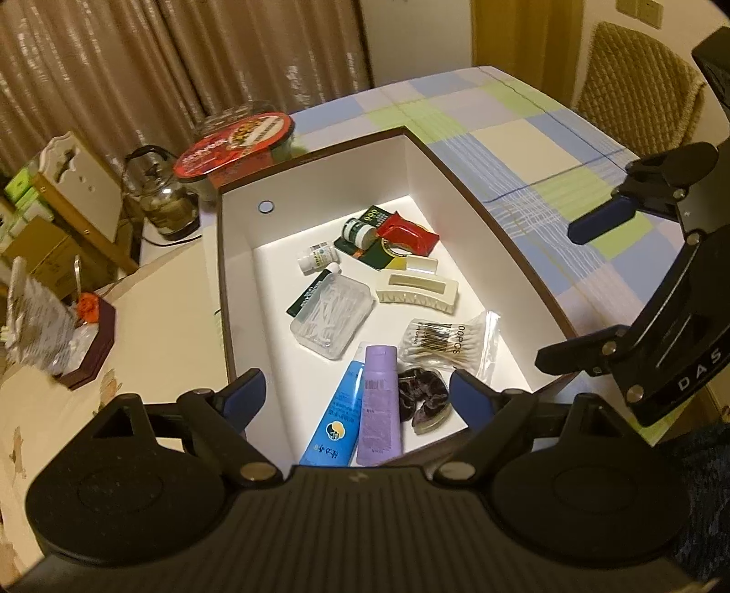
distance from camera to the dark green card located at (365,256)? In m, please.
0.422 metres
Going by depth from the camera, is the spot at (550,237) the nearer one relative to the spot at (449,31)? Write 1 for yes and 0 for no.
1
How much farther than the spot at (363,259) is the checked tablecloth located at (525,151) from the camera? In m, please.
0.085 metres
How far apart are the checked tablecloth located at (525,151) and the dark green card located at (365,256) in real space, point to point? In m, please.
0.353 metres
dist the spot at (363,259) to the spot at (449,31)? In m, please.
0.841 metres
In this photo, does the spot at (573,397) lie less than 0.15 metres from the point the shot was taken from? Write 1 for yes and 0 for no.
0
